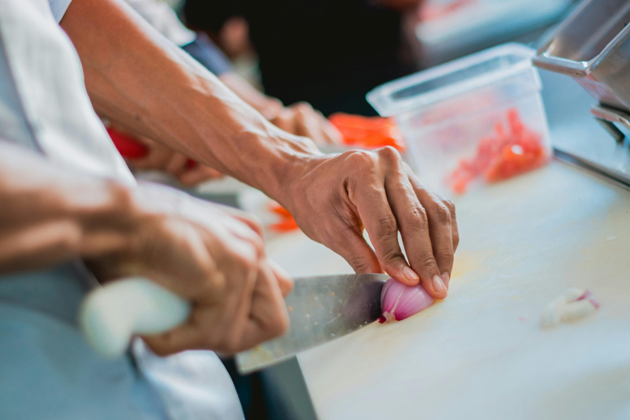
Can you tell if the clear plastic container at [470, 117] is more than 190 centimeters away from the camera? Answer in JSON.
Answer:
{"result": false}
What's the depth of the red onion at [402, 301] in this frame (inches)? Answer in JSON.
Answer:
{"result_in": 24.1}
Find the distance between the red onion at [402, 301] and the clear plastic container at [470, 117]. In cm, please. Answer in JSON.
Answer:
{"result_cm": 33.7}
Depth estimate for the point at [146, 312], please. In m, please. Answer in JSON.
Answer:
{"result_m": 0.436}
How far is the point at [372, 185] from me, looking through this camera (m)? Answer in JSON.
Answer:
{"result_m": 0.624}
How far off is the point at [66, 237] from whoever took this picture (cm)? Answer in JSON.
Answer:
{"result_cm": 40.4}
